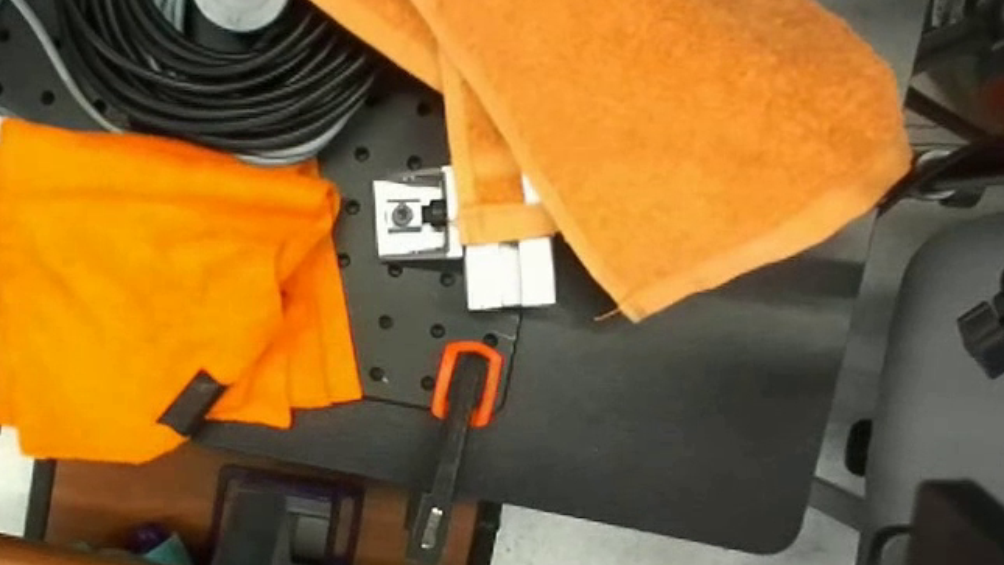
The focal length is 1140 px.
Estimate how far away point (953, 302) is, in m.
0.717
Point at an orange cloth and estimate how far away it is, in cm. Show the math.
Pixel: (159, 262)
Endpoints: (162, 138), (176, 446)
Size in pixels = sqrt((176 - 162)^2 + (446 - 138)^2) = 308 px
Actual size: about 14.4 cm
Depth = focal length * actual size / size in pixels = 1140 * 14.4 / 308 = 53.3 cm
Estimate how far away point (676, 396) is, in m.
0.554
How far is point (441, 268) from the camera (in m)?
0.541
